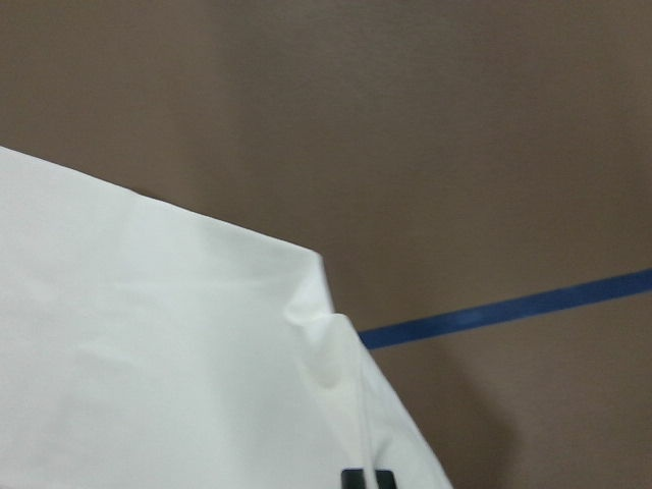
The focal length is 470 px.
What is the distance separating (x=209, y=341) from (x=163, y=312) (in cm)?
2.9

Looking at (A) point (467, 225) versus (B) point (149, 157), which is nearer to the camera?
(A) point (467, 225)

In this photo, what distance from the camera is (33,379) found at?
265mm

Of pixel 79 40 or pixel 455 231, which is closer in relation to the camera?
pixel 455 231

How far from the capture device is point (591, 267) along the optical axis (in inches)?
8.50

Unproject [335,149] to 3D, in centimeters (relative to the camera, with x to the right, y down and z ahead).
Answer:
(0.4, -4.6, 23.0)

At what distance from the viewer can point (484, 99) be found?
218 millimetres

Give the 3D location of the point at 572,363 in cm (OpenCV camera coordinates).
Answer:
(11.5, 5.7, 22.1)

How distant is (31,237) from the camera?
0.259 meters

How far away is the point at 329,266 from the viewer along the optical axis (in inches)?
9.24

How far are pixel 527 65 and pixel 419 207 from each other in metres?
0.080

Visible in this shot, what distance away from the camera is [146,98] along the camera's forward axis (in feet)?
0.798

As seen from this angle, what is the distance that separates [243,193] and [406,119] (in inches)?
3.47

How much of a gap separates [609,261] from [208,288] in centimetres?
19.3

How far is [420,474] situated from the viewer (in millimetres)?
184

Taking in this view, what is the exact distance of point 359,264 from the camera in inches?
9.15

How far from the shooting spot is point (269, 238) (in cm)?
23.8

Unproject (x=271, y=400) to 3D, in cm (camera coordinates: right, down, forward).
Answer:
(-2.9, 8.1, 24.3)

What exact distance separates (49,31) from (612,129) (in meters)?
0.285

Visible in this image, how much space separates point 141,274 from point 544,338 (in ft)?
0.673
